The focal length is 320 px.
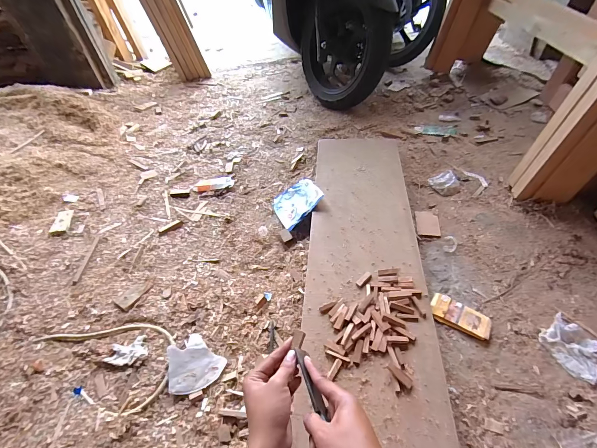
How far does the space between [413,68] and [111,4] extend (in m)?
1.868

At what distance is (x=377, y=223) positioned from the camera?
33.80 inches

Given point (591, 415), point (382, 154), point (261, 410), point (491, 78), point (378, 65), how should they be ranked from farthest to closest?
point (491, 78), point (378, 65), point (382, 154), point (591, 415), point (261, 410)

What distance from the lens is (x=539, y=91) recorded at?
128.4 cm

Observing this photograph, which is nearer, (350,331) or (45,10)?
(350,331)

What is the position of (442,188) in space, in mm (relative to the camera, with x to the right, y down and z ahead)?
(450, -110, 987)

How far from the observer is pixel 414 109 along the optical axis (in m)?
1.359

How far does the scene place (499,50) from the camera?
155.1 centimetres

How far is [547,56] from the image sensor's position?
136.3 cm

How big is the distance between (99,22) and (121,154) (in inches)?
48.28

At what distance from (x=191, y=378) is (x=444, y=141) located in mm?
1100

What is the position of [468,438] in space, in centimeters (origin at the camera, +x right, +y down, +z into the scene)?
(29.8, 37.7, 55.5)

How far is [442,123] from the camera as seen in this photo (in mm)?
1242

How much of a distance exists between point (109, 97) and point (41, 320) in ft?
4.353

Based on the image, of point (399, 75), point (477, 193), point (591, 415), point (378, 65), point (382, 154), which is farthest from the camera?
point (399, 75)

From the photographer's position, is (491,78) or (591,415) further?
(491,78)

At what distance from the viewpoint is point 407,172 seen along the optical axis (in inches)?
42.01

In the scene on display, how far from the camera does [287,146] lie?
1.266 meters

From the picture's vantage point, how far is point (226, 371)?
68.9cm

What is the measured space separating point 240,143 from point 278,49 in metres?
1.103

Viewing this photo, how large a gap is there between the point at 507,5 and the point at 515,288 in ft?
3.817

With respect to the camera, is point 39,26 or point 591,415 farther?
point 39,26

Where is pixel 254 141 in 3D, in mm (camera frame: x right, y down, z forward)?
(-184, -343, 1322)
